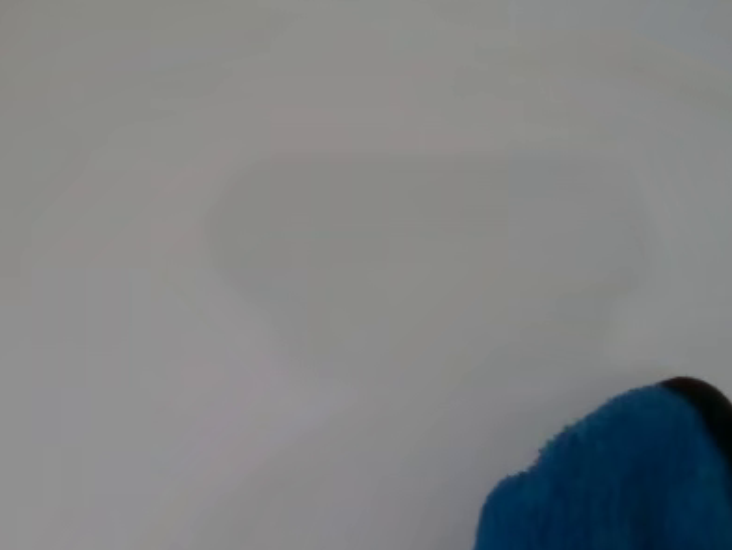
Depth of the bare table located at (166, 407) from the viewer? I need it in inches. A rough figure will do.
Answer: I'd say 9 in.
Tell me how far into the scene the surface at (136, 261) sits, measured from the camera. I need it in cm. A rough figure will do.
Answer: It's 26 cm away.
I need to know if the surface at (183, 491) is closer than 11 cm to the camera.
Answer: No.
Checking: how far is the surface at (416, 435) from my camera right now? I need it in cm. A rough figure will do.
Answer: 24 cm or so.
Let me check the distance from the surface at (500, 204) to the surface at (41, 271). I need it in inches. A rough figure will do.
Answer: Roughly 4 in in a straight line.
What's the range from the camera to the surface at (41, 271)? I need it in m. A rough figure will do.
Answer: The camera is 0.25 m from the surface at (41, 271).
